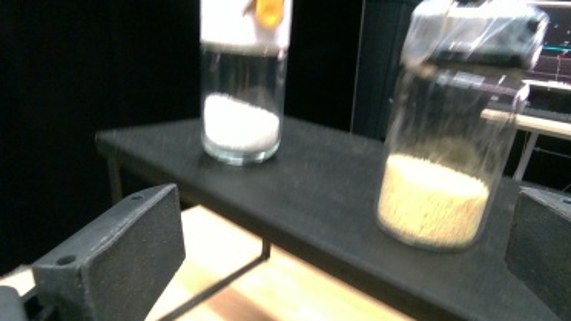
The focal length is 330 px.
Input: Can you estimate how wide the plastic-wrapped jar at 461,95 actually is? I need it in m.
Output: About 0.054 m across.
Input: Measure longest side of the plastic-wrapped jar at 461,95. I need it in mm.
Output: 103 mm end to end.
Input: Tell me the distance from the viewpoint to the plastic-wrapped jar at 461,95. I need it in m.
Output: That's 0.139 m.
